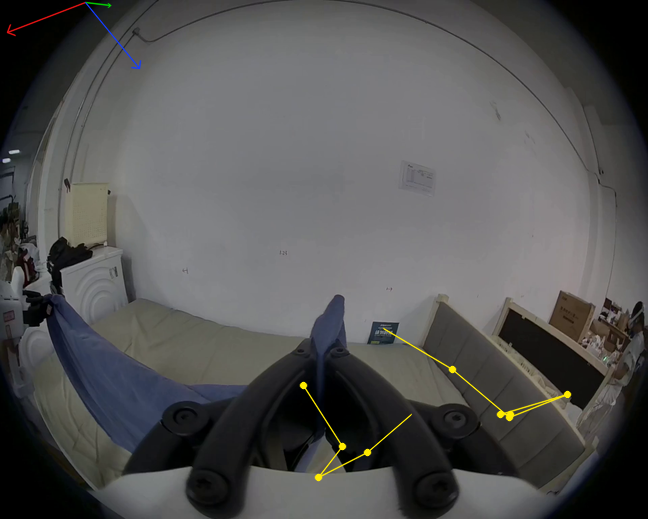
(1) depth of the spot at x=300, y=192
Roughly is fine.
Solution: ~834 mm
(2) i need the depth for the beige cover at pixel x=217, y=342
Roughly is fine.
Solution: ~824 mm
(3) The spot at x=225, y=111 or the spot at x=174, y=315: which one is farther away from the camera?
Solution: the spot at x=174, y=315
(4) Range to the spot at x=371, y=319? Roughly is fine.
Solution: ~1015 mm
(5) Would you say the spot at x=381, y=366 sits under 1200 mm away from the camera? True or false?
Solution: true
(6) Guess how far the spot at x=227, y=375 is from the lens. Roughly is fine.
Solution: ~645 mm
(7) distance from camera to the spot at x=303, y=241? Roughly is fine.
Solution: ~895 mm
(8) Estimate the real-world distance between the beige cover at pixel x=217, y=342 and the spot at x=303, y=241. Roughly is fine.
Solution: ~688 mm
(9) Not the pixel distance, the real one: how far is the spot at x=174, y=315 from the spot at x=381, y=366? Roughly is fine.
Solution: ~1240 mm
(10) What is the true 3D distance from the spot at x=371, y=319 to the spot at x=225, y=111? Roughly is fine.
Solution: ~1367 mm
